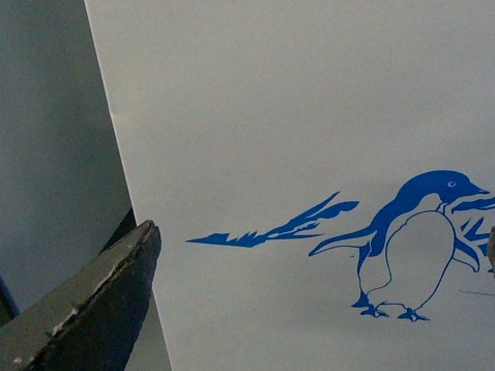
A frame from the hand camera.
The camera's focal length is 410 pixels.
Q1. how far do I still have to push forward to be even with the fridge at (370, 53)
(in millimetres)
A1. approx. 119 millimetres

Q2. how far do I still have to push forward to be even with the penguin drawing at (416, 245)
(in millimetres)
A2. approx. 113 millimetres

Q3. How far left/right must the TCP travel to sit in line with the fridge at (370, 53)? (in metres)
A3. right 0.032 metres

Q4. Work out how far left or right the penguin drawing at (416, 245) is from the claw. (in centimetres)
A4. right 7.1 centimetres

